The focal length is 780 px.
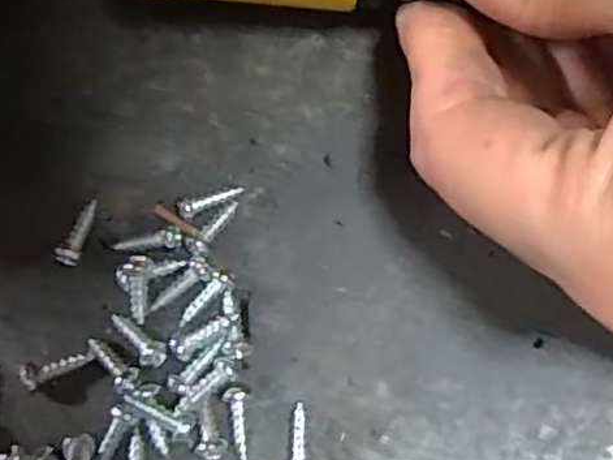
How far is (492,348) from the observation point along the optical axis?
150 millimetres

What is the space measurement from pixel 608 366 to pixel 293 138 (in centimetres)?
7.9

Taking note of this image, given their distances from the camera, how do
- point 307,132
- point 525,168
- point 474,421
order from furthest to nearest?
1. point 307,132
2. point 474,421
3. point 525,168

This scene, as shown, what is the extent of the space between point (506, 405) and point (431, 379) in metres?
0.01

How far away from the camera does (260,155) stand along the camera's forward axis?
168 millimetres

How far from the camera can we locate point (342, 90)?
0.565ft

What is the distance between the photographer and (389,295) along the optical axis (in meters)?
0.16

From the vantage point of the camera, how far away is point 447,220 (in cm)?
15.9

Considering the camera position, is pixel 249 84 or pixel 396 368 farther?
pixel 249 84

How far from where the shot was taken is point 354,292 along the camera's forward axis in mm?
157

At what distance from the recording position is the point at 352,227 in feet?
0.53

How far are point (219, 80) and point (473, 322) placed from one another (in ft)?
0.25

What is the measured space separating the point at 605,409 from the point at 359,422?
46 mm

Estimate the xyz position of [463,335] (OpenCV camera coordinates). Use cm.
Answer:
(3.1, 2.0, 15.2)

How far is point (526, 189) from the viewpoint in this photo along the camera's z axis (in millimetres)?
111

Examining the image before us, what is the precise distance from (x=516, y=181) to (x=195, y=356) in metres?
0.07

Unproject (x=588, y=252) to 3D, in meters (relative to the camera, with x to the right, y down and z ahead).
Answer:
(0.037, 0.003, 0.101)

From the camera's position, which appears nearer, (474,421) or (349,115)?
(474,421)

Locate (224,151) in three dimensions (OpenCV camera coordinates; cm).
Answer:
(-1.8, -1.7, 16.9)

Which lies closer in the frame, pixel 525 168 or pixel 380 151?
pixel 525 168

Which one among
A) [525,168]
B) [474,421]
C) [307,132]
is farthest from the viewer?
[307,132]

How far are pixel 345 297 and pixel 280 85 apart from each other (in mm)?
51

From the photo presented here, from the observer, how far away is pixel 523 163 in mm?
112
